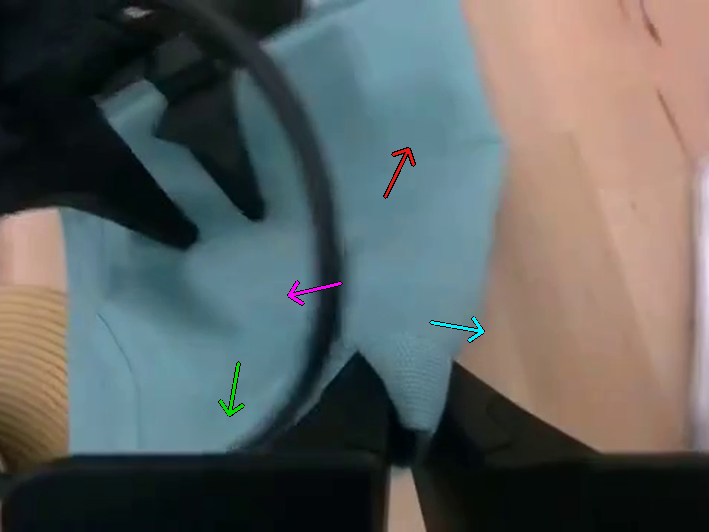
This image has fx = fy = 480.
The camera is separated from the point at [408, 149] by 21 centimeters.
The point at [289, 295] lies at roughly 22 centimeters from the camera.
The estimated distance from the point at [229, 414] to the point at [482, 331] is 12 centimeters.
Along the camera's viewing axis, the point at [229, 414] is 21 centimeters out.
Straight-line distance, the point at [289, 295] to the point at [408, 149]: 8 centimeters.
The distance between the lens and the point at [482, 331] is 19 centimeters.
